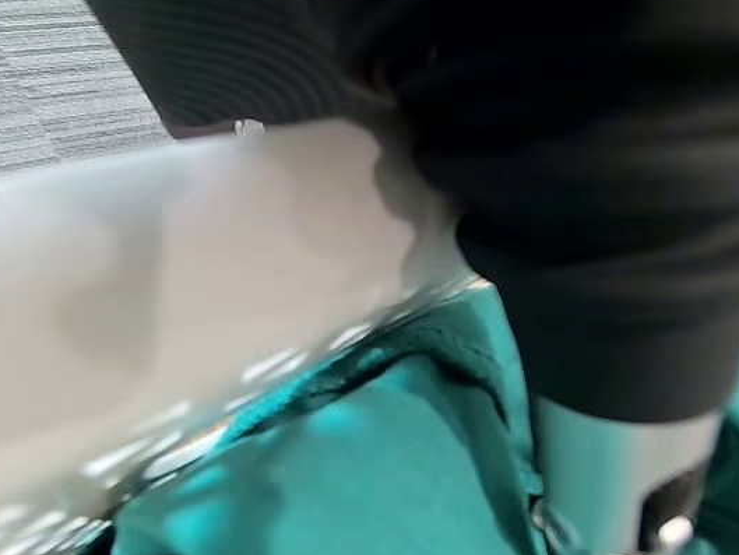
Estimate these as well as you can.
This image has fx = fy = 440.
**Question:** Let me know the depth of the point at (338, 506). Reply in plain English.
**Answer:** Somewhere near 3.0 inches.

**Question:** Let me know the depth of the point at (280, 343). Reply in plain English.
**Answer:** Somewhere near 2.8 inches.

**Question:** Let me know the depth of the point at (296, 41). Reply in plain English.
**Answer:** Somewhere near 2.6 inches.

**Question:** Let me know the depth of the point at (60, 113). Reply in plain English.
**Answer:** Somewhere near 25.2 inches.

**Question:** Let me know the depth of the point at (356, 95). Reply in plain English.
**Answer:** Somewhere near 2.9 inches.

